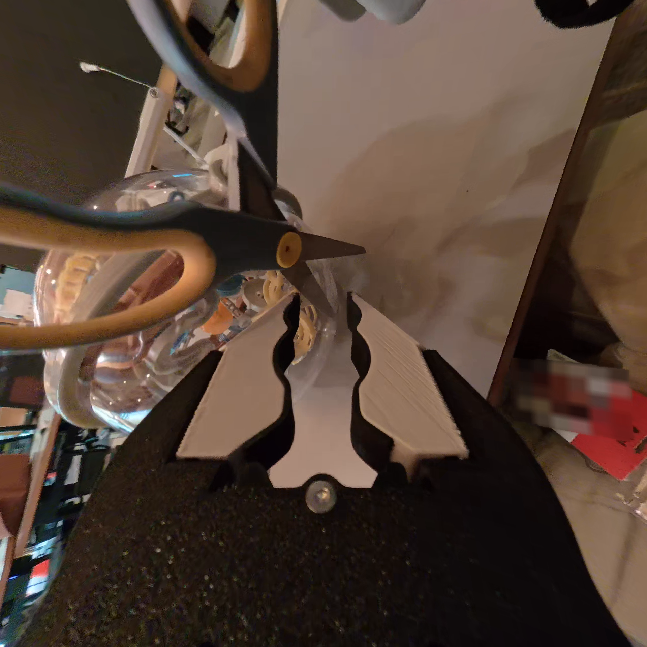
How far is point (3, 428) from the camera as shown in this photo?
7.553 ft

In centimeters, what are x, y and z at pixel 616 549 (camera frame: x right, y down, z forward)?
(19.7, 15.2, 18.2)

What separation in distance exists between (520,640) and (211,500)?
0.167ft

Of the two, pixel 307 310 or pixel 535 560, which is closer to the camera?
pixel 535 560

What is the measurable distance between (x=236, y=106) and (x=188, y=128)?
303.1cm

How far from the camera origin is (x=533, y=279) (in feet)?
0.55

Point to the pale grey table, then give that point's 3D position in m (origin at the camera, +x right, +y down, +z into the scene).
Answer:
(420,175), at (0.082, -0.126, 0.230)

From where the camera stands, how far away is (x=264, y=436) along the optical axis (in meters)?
0.07

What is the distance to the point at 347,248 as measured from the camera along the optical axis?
16.9cm

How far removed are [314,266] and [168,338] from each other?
97mm

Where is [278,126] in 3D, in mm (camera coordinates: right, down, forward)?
(-69, -304, 418)

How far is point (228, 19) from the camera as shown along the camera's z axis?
202.0 centimetres

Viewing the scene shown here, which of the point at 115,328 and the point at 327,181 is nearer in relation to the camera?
the point at 115,328

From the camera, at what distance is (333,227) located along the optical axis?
29.2 centimetres

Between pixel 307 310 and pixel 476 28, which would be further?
pixel 476 28

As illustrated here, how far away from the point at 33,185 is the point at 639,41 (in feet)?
4.34

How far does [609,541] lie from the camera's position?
18.5cm

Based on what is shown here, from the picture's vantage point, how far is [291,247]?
113 mm
